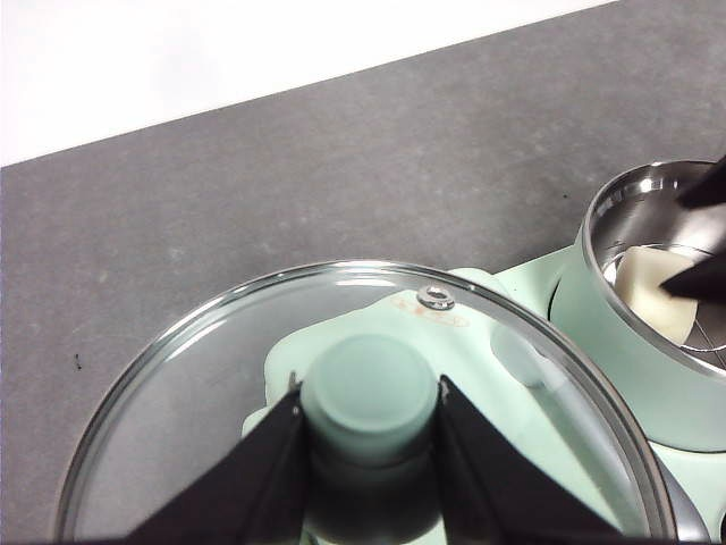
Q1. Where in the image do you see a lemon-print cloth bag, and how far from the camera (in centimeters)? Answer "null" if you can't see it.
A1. null

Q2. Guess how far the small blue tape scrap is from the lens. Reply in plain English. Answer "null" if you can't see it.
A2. null

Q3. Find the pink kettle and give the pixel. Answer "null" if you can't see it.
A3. null

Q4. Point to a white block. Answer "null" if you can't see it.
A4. x=652, y=290

